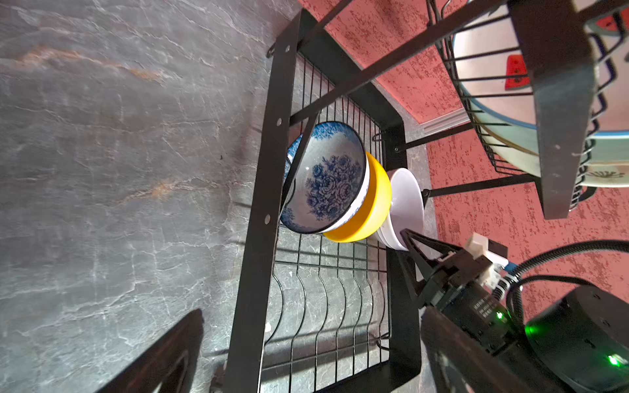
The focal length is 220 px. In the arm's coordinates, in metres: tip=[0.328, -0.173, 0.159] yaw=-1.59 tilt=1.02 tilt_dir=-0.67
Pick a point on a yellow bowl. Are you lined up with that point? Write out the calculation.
Yellow bowl: at (363, 224)
Where the gripper would land, going straight down: (191, 293)
Gap right in the picture: about 0.144 m
Gap up in the picture: about 0.062 m
Picture right, in the arm's axes = (cos(yaw), sin(yaw)) = (cos(-1.59), sin(-1.59)) = (-0.019, -1.000)
Picture up, in the arm's axes = (-sin(yaw), cos(yaw)) = (1.000, -0.019)
Move = gap right * picture right + gap up * picture up = 0.144 * (-0.019, -1.000) + 0.062 * (1.000, -0.019) = (0.059, -0.145) m
New position = tip + move = (0.328, -0.173) + (0.059, -0.145) = (0.387, -0.318) m
Length of the move = sqrt(0.059^2 + (-0.145)^2) = 0.157 m
Lined up (within 0.02 m)? 0.157 >= 0.02, so no
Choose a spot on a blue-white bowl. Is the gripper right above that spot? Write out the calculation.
Blue-white bowl: at (326, 195)
Where the gripper would land, going straight down: (191, 293)
Gap right in the picture: about 0.125 m
Gap up in the picture: about 0.097 m
Picture right, in the arm's axes = (cos(yaw), sin(yaw)) = (cos(-1.59), sin(-1.59)) = (-0.019, -1.000)
Picture up, in the arm's axes = (-sin(yaw), cos(yaw)) = (1.000, -0.019)
Move = gap right * picture right + gap up * picture up = 0.125 * (-0.019, -1.000) + 0.097 * (1.000, -0.019) = (0.095, -0.127) m
New position = tip + move = (0.328, -0.173) + (0.095, -0.127) = (0.423, -0.300) m
Length of the move = sqrt(0.095^2 + (-0.127)^2) = 0.159 m
Lined up (within 0.02 m)? 0.159 >= 0.02, so no
